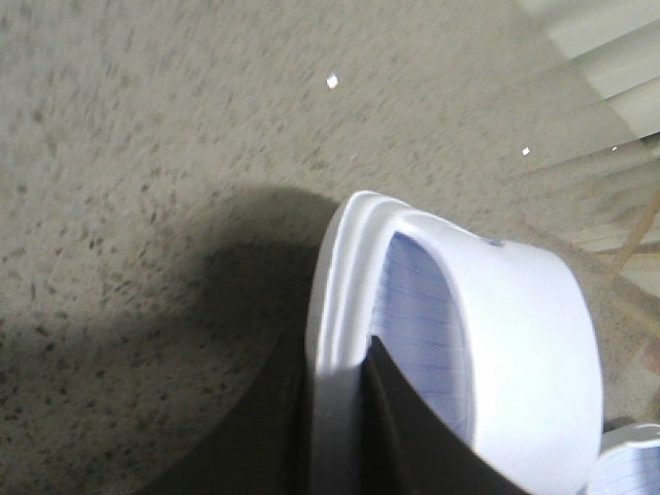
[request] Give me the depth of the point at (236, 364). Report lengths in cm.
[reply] approximately 15.9 centimetres
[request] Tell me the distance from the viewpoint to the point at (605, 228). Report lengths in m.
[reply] approximately 0.515 metres
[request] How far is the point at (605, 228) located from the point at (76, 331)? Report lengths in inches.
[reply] approximately 20.3 inches
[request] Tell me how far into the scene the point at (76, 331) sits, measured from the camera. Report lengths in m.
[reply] approximately 0.128 metres
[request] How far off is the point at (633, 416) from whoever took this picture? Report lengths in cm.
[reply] approximately 43.7 centimetres
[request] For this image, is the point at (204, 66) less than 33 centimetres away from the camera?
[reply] yes
